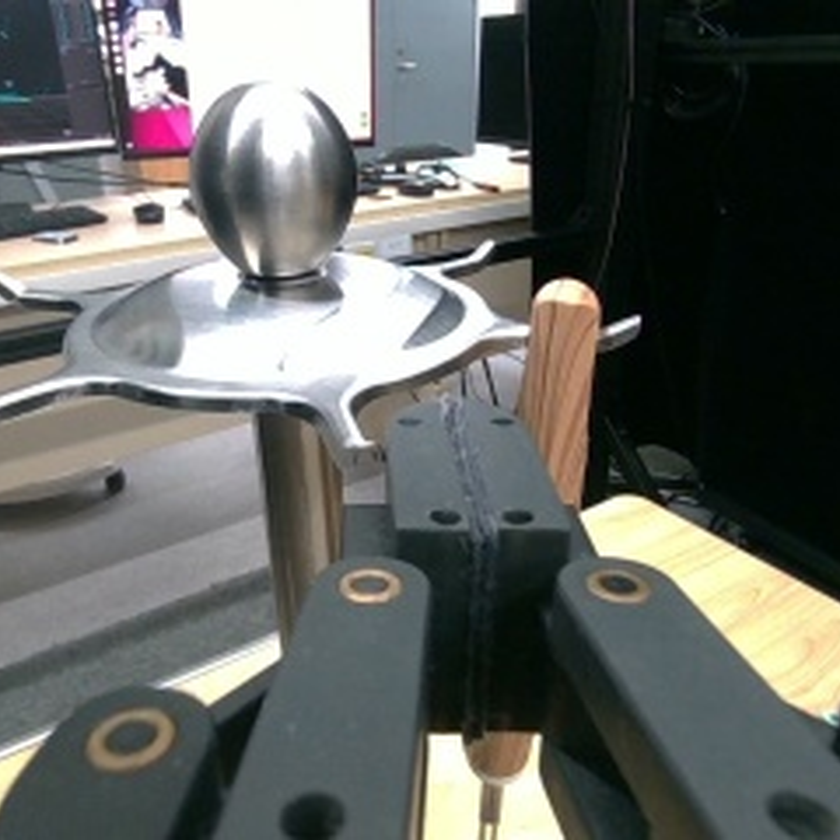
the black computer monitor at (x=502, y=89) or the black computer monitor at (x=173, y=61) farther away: the black computer monitor at (x=502, y=89)
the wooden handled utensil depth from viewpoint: 14 centimeters
